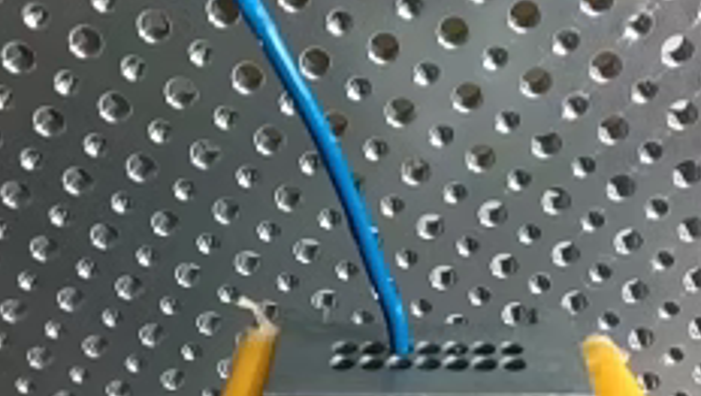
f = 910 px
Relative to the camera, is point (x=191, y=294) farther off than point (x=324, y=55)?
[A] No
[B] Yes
[B]
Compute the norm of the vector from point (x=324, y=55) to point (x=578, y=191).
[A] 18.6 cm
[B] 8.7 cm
[B]
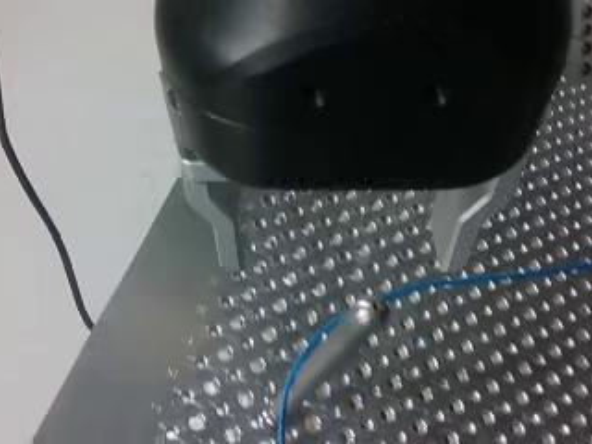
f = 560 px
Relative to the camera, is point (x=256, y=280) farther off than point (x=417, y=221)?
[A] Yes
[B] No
[B]
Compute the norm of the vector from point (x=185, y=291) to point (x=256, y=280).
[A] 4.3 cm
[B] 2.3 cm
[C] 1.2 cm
[A]
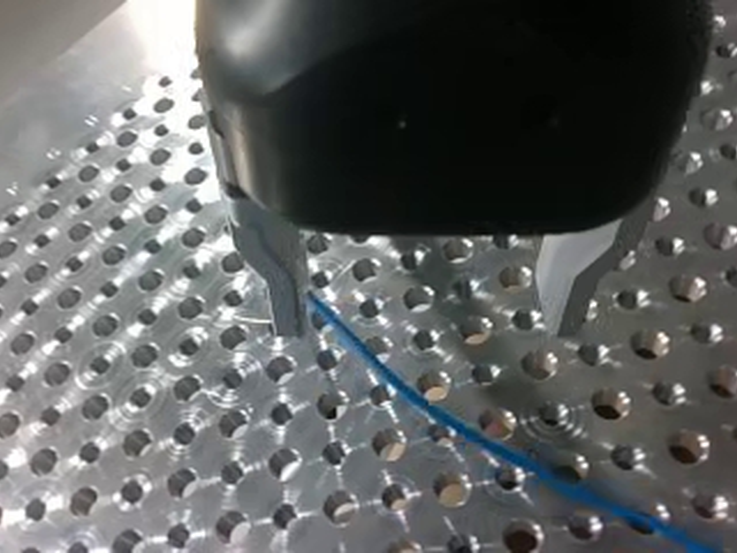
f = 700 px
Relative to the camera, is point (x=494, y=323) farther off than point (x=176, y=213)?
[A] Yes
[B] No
[B]
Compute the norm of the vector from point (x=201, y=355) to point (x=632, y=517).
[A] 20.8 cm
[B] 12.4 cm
[B]
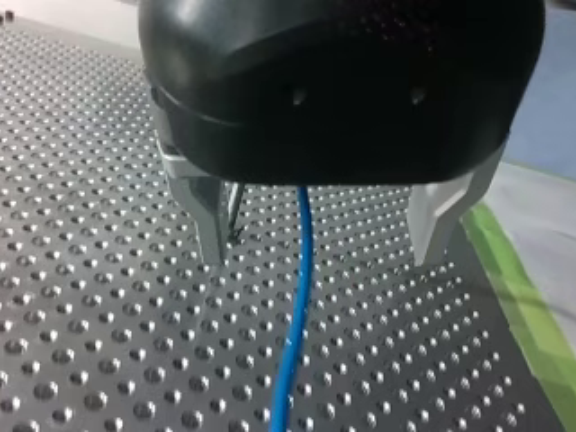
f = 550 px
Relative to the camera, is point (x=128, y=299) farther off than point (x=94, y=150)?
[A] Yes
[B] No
[B]
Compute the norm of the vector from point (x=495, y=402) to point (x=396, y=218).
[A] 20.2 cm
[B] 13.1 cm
[A]
